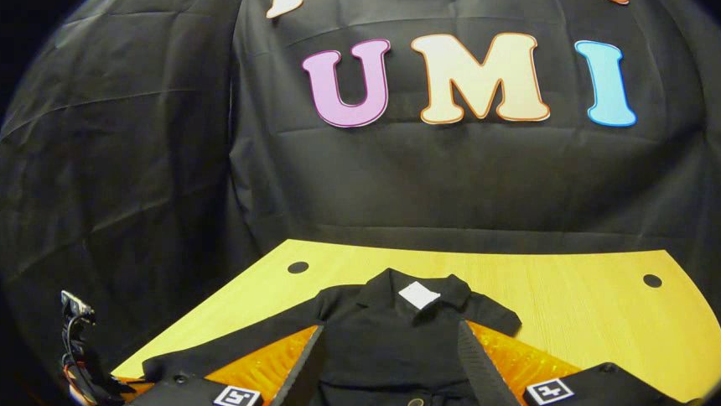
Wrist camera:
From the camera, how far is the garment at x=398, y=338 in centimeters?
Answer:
35.3 cm.
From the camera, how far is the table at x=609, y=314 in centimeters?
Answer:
27.5 cm.
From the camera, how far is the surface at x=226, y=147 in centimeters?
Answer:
89.1 cm.
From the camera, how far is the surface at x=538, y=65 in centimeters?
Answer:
51.2 cm.
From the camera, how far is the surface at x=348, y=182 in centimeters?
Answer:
83.0 cm.
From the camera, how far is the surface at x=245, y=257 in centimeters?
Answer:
95.5 cm.
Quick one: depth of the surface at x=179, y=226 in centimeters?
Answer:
71.6 cm.
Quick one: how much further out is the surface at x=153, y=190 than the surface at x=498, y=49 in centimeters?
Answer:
8.6 cm.
